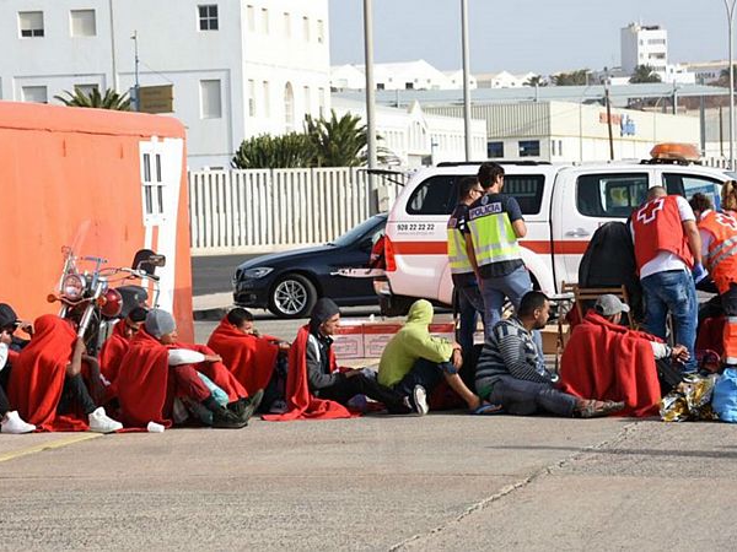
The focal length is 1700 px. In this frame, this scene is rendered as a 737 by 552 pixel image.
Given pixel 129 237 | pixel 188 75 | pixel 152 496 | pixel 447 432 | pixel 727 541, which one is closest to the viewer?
pixel 727 541

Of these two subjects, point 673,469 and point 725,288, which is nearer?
point 673,469

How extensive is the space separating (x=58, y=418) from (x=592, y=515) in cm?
562

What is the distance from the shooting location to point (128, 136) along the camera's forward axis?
18.2 meters

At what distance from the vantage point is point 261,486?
10.2m

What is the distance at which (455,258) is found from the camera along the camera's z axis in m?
15.0

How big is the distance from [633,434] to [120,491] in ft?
12.5

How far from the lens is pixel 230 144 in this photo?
229 ft

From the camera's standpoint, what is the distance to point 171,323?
1322cm

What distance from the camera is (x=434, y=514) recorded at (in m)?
9.09

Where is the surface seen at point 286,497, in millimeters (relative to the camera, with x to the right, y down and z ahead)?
(-469, 1272, 9734)

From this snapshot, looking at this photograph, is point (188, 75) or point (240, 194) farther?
point (188, 75)

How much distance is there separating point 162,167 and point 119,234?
1450mm

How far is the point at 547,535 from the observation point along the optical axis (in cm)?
847

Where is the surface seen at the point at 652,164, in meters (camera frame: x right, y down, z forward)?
(3.09, -1.21, 18.57)

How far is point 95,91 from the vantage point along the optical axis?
56.5 m

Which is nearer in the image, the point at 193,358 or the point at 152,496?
the point at 152,496

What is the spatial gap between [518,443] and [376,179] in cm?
3322

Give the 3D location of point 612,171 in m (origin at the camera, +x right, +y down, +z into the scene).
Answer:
(2.62, -1.13, 18.30)

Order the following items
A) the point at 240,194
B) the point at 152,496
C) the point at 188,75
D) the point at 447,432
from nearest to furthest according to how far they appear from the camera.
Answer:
the point at 152,496, the point at 447,432, the point at 240,194, the point at 188,75

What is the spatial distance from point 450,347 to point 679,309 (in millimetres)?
2090

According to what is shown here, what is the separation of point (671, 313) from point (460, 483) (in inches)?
189

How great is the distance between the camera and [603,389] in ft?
42.6
